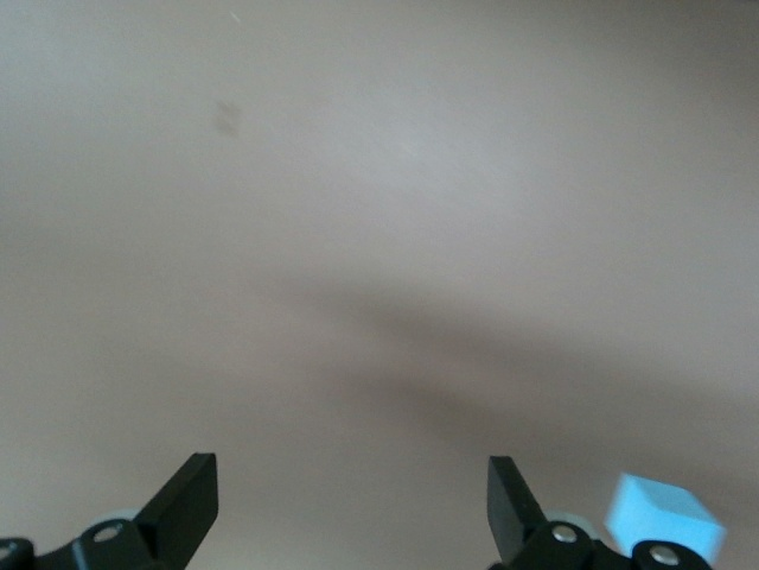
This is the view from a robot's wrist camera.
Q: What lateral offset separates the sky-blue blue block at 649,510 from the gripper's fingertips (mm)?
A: 256 millimetres right.
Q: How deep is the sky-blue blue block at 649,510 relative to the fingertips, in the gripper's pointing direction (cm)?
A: 24.4 centimetres.
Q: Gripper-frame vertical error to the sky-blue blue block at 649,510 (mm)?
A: 163 millimetres down.
